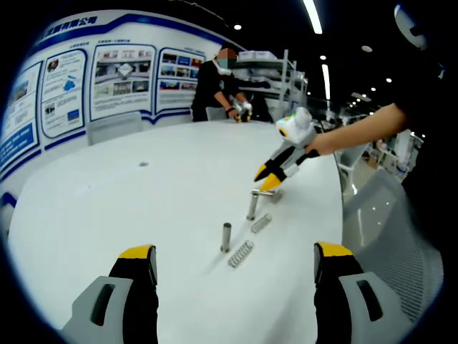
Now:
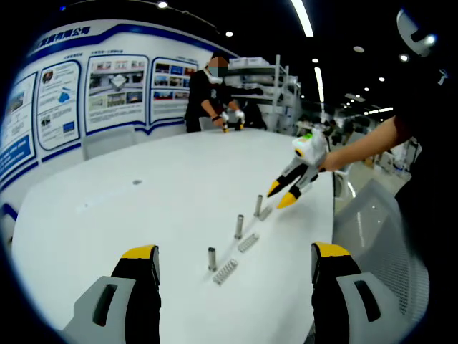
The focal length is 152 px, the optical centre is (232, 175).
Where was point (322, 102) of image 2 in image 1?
[328, 99]
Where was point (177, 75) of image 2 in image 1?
[184, 66]
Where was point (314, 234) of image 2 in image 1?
[325, 221]
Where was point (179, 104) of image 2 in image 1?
[186, 95]
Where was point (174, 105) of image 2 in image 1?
[180, 96]
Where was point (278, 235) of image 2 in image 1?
[290, 219]
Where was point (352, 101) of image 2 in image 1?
[358, 100]
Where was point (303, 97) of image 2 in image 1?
[309, 93]
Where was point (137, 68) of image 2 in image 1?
[144, 58]
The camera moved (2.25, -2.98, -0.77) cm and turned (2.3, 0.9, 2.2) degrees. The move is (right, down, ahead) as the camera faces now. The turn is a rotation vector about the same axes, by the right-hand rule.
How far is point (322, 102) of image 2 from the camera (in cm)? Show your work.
Match in image 1: (328, 99)
Lens distortion: too large to triangulate
Depth: about 401.5 cm
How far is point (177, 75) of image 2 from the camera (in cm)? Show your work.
Match in image 1: (184, 66)
Lens distortion: too large to triangulate
Depth: about 201.3 cm
